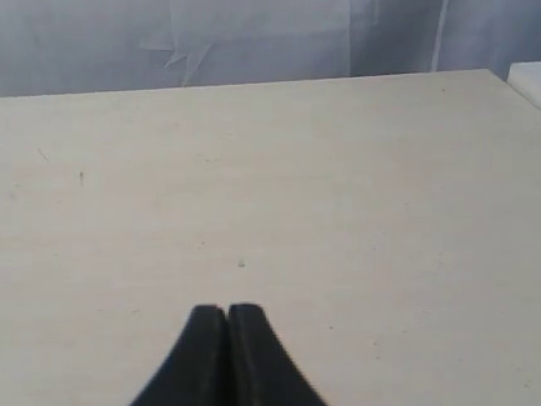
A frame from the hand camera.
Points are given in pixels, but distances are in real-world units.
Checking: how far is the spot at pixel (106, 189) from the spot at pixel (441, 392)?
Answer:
Roughly 29.7 centimeters in a straight line.
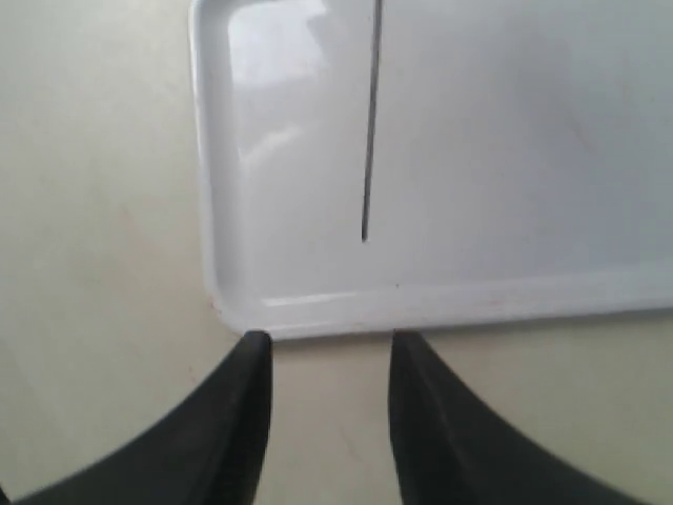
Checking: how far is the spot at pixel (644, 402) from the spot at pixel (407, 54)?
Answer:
Roughly 19.7 centimeters in a straight line.
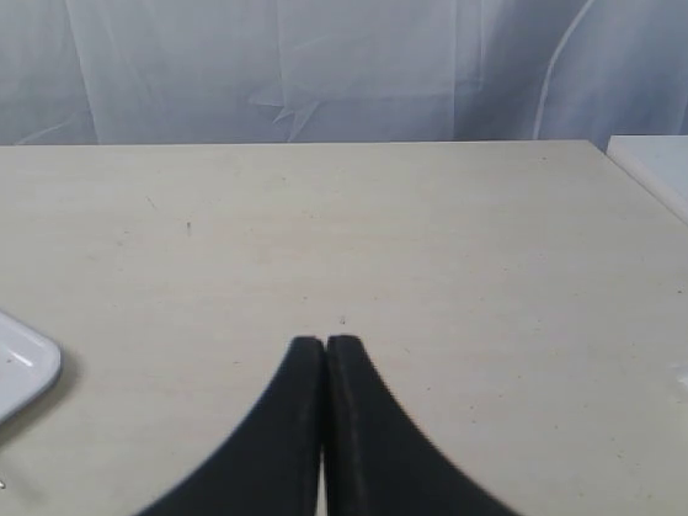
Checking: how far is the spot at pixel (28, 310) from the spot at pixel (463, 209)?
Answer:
Roughly 36.6 centimeters in a straight line.
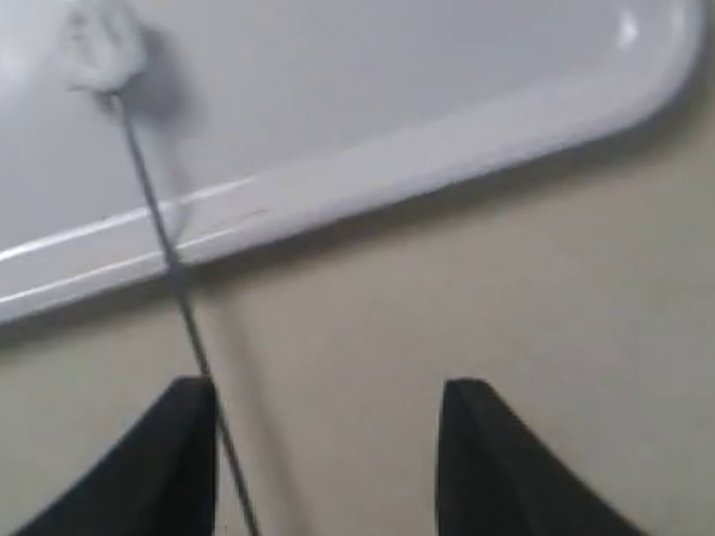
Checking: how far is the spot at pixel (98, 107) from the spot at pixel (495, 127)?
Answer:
Roughly 10.7 centimeters in a straight line.
